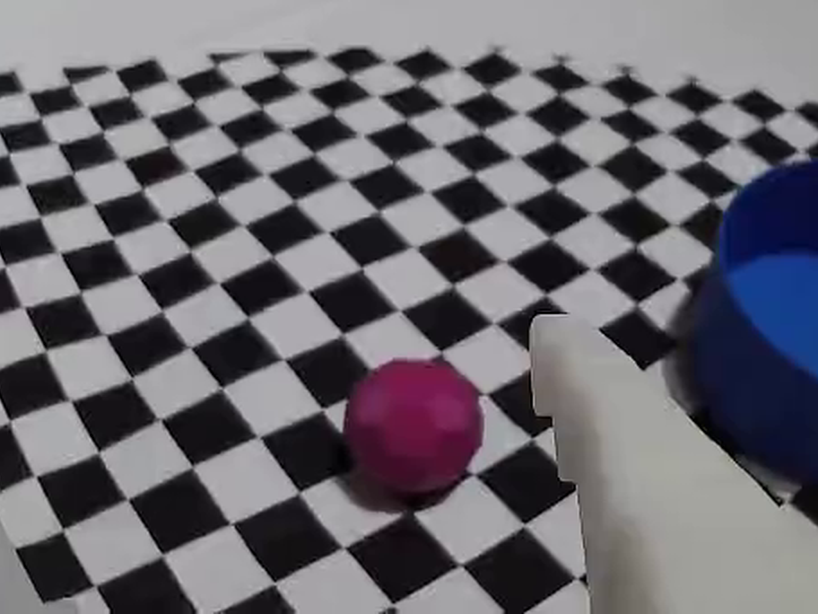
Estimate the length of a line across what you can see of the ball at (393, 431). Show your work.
True size ≈ 3.4 cm
Edge pixels: (343, 434), (483, 428)
Apparent size = sqrt((483 - 343)^2 + (434 - 428)^2) = 140 px
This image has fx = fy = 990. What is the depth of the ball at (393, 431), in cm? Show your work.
Depth = focal length * true size / apparent size = 990 * 3.4 / 140 = 24.0 cm
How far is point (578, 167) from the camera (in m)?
0.356
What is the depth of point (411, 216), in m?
0.328
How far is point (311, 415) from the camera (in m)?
0.257
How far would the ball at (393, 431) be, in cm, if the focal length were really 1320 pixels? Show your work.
Depth = focal length * true size / apparent size = 1320 * 3.4 / 140 = 32.1 cm
